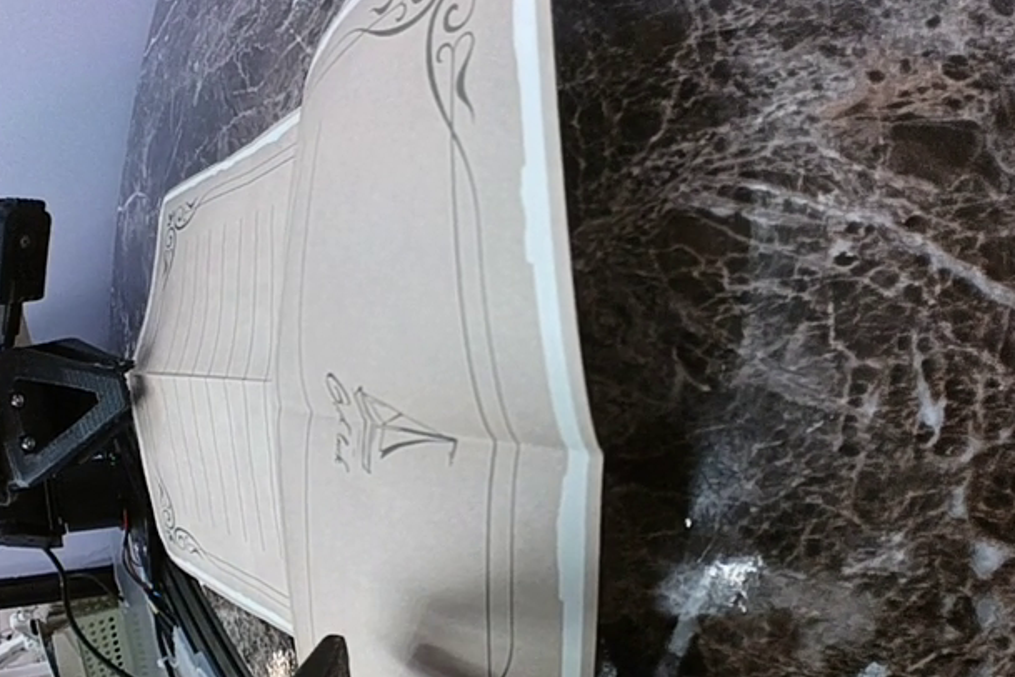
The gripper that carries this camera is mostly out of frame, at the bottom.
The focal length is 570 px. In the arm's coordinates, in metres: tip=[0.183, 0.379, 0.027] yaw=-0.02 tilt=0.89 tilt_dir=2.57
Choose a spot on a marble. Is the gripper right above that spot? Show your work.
Marble: pixel (790, 140)
Going straight down, the gripper lands at: (530, 631)
Error right in the image: about 0.049 m
Error up in the image: about 0.085 m
Image right, in the arm's axes = (cos(yaw), sin(yaw)) = (cos(-0.02), sin(-0.02)) = (1.000, -0.020)
Image up, in the arm's axes = (-sin(yaw), cos(yaw)) = (0.020, 1.000)
Move = error right * image right + error up * image up = 0.049 * (1.000, -0.020) + 0.085 * (0.020, 1.000) = (0.051, 0.084) m
New position = tip + move = (0.183, 0.379) + (0.051, 0.084) = (0.234, 0.463) m
Length of the move = sqrt(0.051^2 + 0.084^2) = 0.098 m
Lined up (within 0.02 m)? 0.098 >= 0.02, so no
